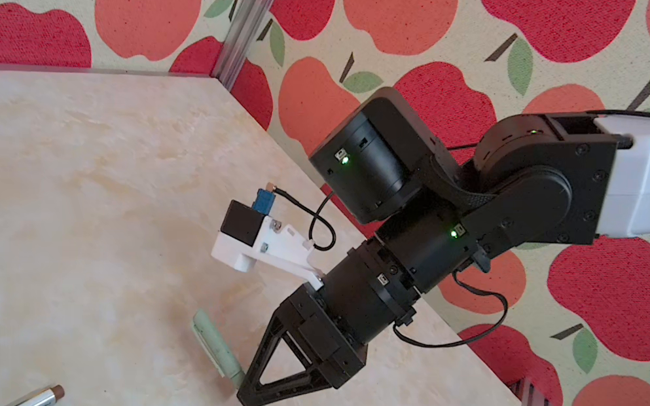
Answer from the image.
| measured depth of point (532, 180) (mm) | 259 |
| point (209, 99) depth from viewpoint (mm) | 729 |
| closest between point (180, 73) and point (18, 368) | point (18, 368) |
